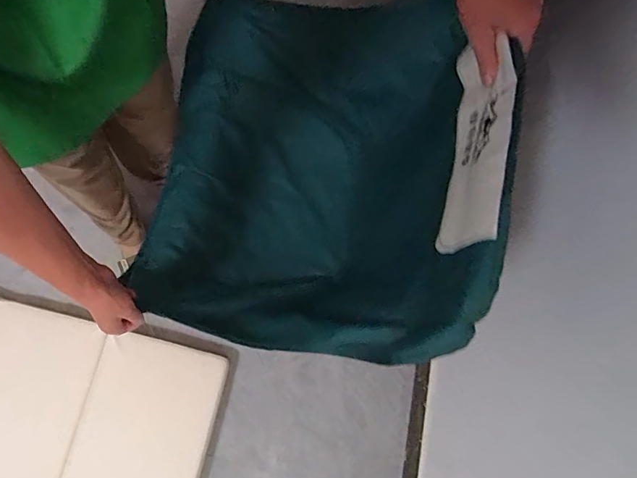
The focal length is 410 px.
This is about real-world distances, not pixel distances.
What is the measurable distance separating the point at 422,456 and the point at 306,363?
12.19 inches

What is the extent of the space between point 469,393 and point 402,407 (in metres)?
0.15

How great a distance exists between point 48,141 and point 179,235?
0.25 m

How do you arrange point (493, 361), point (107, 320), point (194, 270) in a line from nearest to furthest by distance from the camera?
point (107, 320), point (194, 270), point (493, 361)

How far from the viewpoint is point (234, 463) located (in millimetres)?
911

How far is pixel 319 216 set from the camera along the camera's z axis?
785 millimetres

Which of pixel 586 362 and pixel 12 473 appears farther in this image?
pixel 12 473

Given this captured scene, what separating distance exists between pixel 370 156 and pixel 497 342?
447 mm

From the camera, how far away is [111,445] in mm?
823

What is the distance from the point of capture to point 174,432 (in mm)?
837

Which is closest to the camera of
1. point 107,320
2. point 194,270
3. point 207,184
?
point 107,320

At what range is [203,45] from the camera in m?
0.76

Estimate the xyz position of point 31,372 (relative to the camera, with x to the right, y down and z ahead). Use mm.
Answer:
(-673, 313, 871)

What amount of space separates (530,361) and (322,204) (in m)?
0.47

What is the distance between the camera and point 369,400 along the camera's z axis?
96.5 centimetres

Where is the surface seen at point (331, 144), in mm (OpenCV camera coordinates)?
(21, -173, 780)

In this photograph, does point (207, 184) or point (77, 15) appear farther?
point (207, 184)

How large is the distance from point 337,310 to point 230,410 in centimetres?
50.9

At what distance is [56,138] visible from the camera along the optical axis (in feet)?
1.77

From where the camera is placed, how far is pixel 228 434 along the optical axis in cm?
93.2

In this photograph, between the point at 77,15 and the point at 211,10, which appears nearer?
the point at 77,15

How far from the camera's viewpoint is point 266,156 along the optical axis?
31.53 inches

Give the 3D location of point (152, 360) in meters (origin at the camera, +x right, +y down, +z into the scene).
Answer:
(-0.379, 0.277, 0.883)
